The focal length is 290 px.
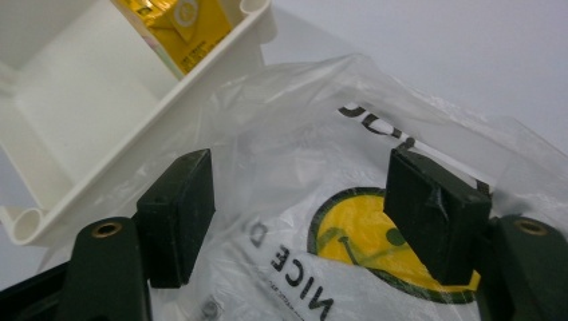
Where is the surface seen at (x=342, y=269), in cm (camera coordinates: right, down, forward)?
(3.6, 6.7, 17.7)

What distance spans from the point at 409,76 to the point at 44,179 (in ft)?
0.997

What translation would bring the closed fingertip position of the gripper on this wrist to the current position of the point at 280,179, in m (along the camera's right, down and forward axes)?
(-0.011, 0.007, 0.093)

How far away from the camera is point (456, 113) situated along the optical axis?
0.431 feet

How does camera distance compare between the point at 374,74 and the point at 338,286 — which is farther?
the point at 338,286

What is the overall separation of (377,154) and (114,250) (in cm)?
16.7

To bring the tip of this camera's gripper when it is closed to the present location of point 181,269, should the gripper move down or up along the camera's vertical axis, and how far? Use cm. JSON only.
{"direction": "down", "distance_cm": 2.1}

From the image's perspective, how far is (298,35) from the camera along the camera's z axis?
0.852 ft

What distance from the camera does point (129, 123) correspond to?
0.863 ft

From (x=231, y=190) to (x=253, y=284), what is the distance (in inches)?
2.57

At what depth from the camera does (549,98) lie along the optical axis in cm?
18.8

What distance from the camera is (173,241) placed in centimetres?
7.0

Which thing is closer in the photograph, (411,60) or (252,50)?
(252,50)

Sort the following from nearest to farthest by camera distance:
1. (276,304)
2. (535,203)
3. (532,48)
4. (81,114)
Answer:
(535,203) < (276,304) < (532,48) < (81,114)

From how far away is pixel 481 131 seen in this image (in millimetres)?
127

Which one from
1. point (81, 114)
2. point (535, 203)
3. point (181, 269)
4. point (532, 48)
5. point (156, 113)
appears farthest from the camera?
point (81, 114)

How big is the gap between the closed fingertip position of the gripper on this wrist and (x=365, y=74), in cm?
6.4

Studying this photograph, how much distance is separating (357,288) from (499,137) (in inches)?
4.32

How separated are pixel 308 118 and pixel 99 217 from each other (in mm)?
146

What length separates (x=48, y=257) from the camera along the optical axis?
0.142 metres

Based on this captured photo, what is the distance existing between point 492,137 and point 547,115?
0.100m

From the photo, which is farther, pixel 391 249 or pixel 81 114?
pixel 81 114

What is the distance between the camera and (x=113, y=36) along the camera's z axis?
31.9 centimetres

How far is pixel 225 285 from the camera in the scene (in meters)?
0.187

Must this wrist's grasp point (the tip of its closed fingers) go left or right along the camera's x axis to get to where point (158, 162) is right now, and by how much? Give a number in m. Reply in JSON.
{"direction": "left", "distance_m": 0.078}

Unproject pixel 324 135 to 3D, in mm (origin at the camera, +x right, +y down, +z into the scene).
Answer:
(30, -18, 212)

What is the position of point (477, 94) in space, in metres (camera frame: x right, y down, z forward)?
(0.135, -0.046, 0.201)
